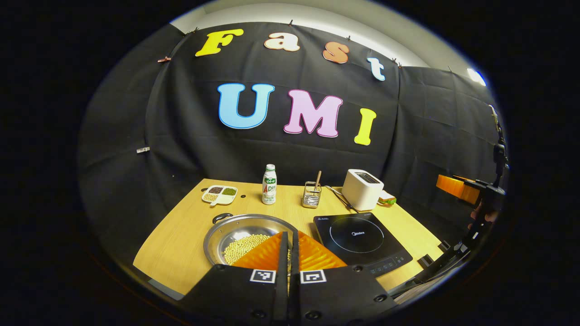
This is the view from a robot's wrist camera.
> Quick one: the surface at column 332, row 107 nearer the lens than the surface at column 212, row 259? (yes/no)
no
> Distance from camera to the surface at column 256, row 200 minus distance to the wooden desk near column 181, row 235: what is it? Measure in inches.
13.0
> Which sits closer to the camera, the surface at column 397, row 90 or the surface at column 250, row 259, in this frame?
surface at column 250, row 259
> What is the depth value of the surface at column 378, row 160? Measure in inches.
39.0
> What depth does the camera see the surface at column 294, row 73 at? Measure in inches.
27.5
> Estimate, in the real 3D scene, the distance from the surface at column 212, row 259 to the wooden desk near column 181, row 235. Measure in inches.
8.0
